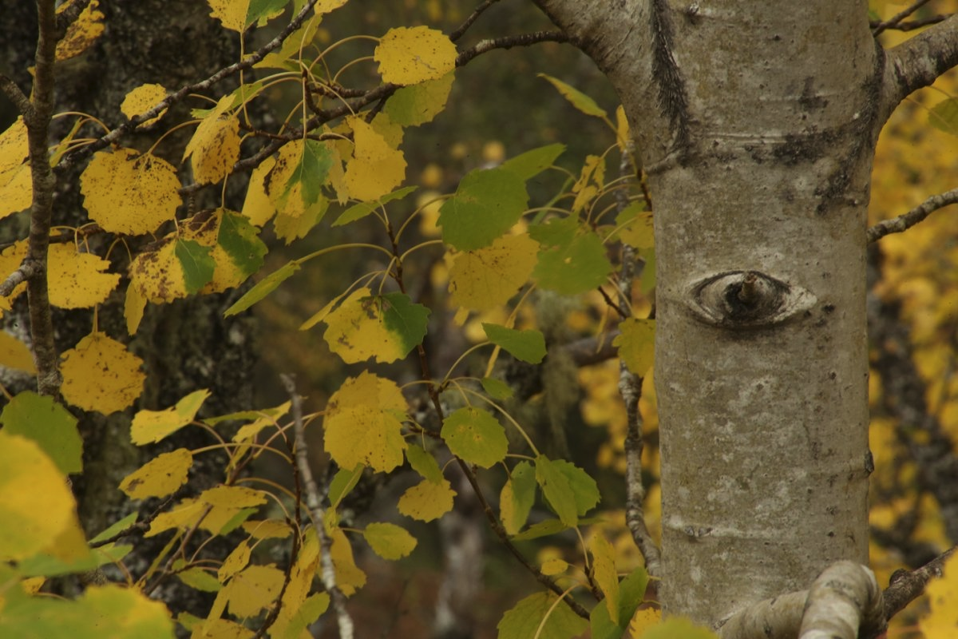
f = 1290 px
Prompt: Along its longest axis, how long is the green leaf at (483, 208)? Use a full sentence.
Response: The real-world length of the green leaf at (483, 208) comes to approximately 2.2 in.

Prompt: What's the actual width across the bare branch at (511, 43)? Use a full sentence.
Response: Side to side, the width of the bare branch at (511, 43) is about 0.3 in.

Prompt: Work out how far the eye-shaped knot on trunk at (746, 300) is from the camera's viewpoint. Use a full sentence.
Response: From the lens, the eye-shaped knot on trunk at (746, 300) is about 25.1 in away.

Prompt: Can I get the width of the yellow leaf at (366, 423)? Use a full sentence.
Response: From the image, the width of the yellow leaf at (366, 423) is estimated at 2.0 in.

Prompt: Please identify which of the bare branch at (511, 43) and the thin twig at (631, 405) is nearest the camera. Use a full sentence.
Response: Of the bare branch at (511, 43) and the thin twig at (631, 405), the camera is closer to the bare branch.

